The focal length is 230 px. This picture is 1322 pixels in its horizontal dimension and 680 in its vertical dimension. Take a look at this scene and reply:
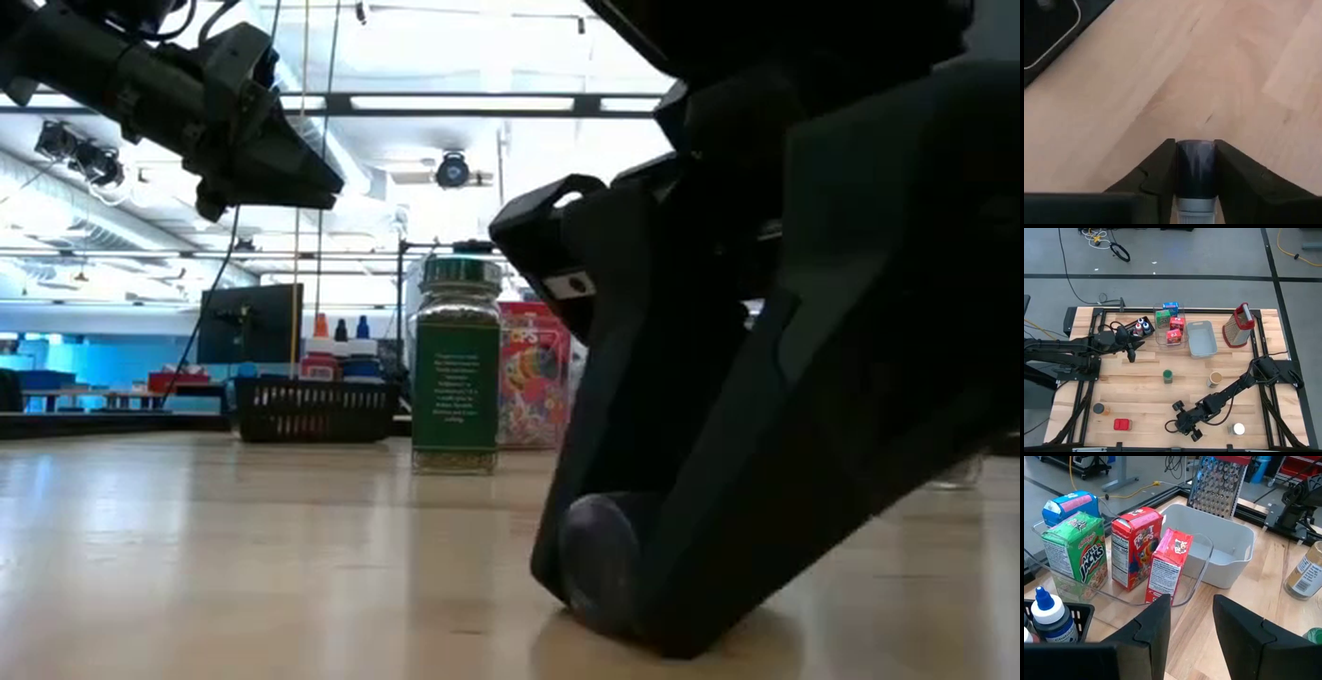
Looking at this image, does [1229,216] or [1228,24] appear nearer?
[1229,216]

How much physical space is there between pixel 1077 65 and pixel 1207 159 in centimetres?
8.3

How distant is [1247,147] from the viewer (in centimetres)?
11.0

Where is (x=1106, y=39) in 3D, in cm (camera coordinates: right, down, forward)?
(-3.7, -4.0, 12.5)

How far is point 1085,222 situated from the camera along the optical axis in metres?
0.035

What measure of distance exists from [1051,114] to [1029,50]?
0.102ft

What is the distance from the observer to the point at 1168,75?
12.0 centimetres

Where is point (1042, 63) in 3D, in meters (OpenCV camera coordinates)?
(-0.065, -0.024, 0.114)

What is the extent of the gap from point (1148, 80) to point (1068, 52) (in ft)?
0.151

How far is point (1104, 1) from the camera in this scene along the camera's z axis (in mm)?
131

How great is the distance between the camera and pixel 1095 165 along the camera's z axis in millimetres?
106

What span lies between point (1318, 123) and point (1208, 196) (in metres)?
0.072

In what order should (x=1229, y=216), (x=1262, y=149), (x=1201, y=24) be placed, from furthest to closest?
(x=1201, y=24), (x=1262, y=149), (x=1229, y=216)

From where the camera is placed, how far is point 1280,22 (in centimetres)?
13.3

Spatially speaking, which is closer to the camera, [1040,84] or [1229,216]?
[1229,216]

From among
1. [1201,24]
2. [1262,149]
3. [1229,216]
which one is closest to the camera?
[1229,216]

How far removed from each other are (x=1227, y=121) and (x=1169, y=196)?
5.0cm

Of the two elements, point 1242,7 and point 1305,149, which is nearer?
point 1305,149

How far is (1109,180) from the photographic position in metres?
0.104

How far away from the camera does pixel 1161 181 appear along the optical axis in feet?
0.219

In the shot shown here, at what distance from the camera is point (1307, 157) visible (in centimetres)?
11.0

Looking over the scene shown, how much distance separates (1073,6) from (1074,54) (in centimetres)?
2.4

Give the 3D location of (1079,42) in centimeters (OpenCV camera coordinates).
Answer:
(-5.1, -3.8, 12.4)
